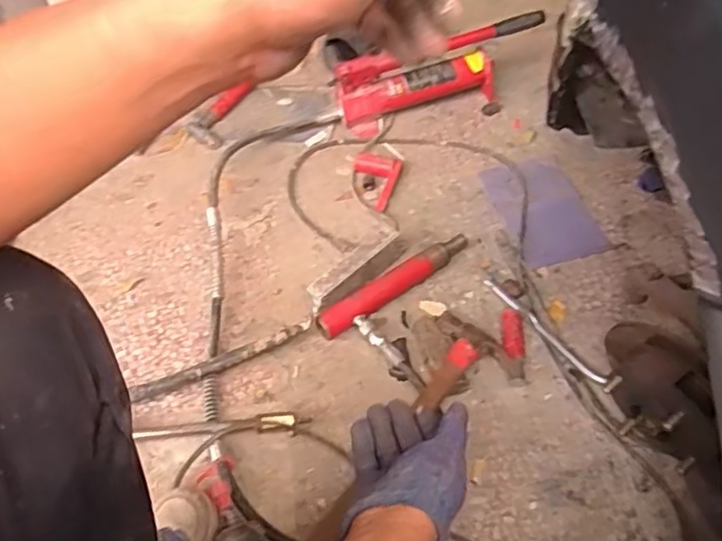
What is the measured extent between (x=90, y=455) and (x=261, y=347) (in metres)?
0.477

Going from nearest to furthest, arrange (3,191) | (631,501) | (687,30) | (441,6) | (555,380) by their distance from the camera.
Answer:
1. (3,191)
2. (441,6)
3. (687,30)
4. (631,501)
5. (555,380)

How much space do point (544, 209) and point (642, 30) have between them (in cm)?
62.8

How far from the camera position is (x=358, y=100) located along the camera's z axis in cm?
116.1

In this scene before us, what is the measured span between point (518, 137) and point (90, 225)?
0.770 m

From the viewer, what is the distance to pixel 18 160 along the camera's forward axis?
0.276 m

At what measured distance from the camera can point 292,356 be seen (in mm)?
892

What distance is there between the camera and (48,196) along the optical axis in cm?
29.7

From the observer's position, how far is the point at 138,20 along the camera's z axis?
0.898 ft

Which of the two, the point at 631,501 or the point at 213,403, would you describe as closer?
the point at 631,501

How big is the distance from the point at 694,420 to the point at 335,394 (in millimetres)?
431

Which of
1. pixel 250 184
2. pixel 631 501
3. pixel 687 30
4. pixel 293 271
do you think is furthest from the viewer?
pixel 250 184

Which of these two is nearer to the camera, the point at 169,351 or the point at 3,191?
the point at 3,191

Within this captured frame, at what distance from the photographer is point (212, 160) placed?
116.4cm

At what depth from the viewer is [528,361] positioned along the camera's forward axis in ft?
2.868

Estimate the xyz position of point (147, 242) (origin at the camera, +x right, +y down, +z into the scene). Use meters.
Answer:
(-0.353, -0.045, 1.042)

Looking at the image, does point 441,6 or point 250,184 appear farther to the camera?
point 250,184

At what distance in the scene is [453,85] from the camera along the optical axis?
3.887 ft

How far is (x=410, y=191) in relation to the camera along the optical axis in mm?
1088

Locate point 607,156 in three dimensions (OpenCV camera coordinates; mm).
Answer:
(423, -195, 1107)

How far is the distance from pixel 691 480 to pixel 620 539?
13.3cm

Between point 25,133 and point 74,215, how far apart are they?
91.2cm

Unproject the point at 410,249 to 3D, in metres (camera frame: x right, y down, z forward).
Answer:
(0.076, -0.031, 0.995)
